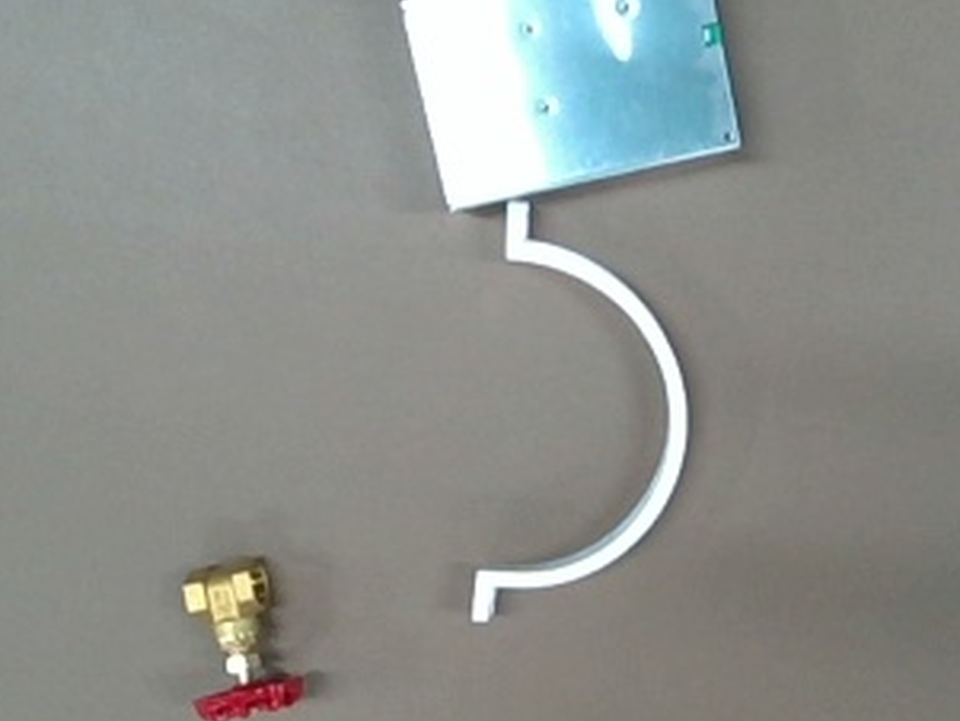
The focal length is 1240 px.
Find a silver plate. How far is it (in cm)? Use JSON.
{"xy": [566, 59], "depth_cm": 52.5}
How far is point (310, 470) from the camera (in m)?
0.602
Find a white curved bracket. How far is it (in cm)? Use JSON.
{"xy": [502, 579], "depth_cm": 58.6}
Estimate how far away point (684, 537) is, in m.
0.606
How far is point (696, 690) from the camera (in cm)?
62.1
